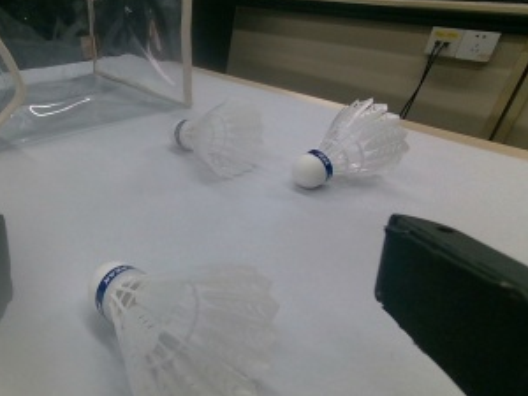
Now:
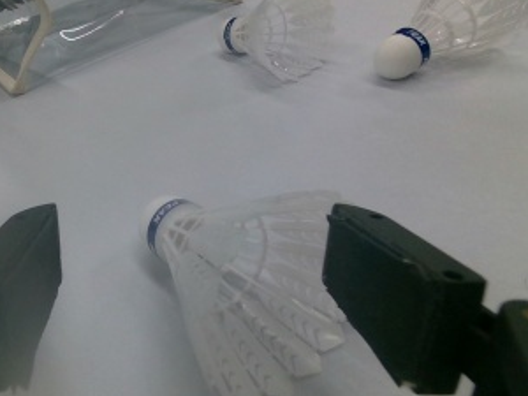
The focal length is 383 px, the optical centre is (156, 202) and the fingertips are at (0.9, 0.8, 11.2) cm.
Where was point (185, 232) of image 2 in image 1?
[132, 291]
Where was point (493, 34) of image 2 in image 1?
[375, 164]
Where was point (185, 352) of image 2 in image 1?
out of view
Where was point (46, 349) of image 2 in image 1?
out of view
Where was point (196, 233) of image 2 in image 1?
[142, 291]
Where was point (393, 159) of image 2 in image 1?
[303, 250]
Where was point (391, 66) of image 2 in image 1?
[305, 177]
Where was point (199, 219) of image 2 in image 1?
[144, 281]
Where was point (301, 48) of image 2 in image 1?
[237, 152]
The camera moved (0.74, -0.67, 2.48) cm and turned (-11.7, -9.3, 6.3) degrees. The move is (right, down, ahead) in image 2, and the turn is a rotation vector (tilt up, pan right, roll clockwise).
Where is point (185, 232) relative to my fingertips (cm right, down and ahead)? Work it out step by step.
In image 1: (132, 291)
Lens distortion: small
Without the rotation = (132, 291) rotated by (11.7, 9.3, -6.3) degrees = (200, 210)
Shift in y = 210 - 232 = -22 px
Pixels from centre = 210 - 202 = 8 px
Depth = (focal length · move down - pixels from centre · move ahead) / shift = (383 · (-0.67) - 8 · 2.48) / (-22) = (-256.61 - 19.84) / (-22) = -276.45 / (-22) = 12.6 cm
Right of the camera = (x - centre x) · depth / focal length = (185 - 156) · 12.6 / 383 = 1.0 cm
Down from the camera = (y - centre y) · depth / focal length = (232 - 202) · 12.6 / 383 = 1.0 cm
From the fingertips = (right, down, depth) - fingertips = (1.0, 1.0, 12.6) - (0.9, 0.8, 11.2) = (0.1, 0.2, 1.4) cm
Would closing now pinch that exact spot? maybe
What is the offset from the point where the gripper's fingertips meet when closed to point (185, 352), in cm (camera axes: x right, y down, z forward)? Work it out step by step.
In image 1: out of view, so can't triangulate
Estimated depth ≈ 13.1 cm
Right of the camera = (x - centre x) · depth / focal length = (185 - 156) · 13.1 / 383 = 1.0 cm
Down from the camera = (y - centre y) · depth / focal length = (352 - 202) · 13.1 / 383 = 5.1 cm
From the fingertips = (right, down, depth) - fingertips = (1.0, 5.1, 13.1) - (0.9, 0.8, 11.2) = (0.1, 4.3, 1.9) cm
Would closing now pinch that exact spot? no
